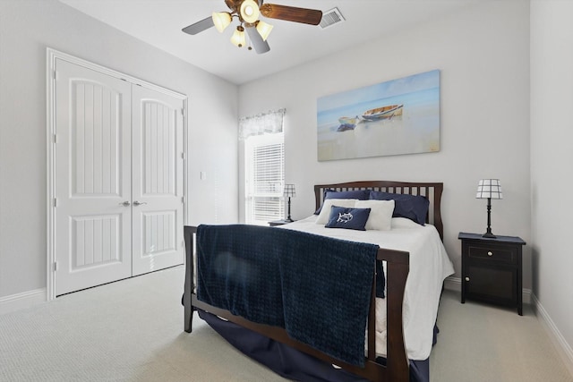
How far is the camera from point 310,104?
3.92 m

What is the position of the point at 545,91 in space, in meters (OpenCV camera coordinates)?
(2.04, -0.78, 2.07)

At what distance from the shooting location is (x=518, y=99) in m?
2.55

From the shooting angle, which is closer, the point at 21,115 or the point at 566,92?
the point at 566,92

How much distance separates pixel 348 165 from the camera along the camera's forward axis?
3.57 meters

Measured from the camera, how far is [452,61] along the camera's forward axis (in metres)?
2.87

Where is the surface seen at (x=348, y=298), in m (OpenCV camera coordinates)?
(0.29, 0.49, 1.21)

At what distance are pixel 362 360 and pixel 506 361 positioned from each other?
116 centimetres

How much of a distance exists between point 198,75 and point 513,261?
452cm

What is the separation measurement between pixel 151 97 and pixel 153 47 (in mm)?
679

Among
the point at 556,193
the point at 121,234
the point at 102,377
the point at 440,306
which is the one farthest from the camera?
the point at 121,234

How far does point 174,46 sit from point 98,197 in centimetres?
217

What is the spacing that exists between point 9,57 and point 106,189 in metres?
1.43

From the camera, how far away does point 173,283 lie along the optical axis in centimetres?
311

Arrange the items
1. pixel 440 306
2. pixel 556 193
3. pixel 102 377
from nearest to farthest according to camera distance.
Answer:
pixel 102 377 → pixel 556 193 → pixel 440 306

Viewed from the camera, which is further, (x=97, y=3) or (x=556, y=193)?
(x=97, y=3)

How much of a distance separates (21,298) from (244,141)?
3.42m

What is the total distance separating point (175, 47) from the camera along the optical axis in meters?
3.55

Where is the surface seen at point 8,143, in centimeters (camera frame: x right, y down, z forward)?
(-251, -43, 238)

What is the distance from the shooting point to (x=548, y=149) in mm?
2010

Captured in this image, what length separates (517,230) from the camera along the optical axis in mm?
2561

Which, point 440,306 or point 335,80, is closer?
point 440,306

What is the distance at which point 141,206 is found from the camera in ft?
11.1
